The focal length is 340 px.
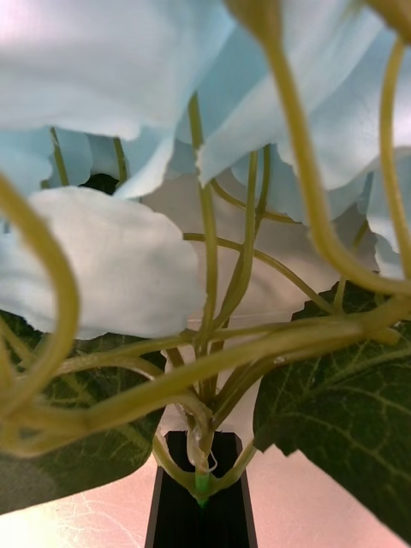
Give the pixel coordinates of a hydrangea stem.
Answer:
[206,283]

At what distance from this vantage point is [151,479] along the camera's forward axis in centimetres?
11.3

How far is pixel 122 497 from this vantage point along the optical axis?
4.52 inches

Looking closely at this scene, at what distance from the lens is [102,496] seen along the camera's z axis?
11.5 centimetres
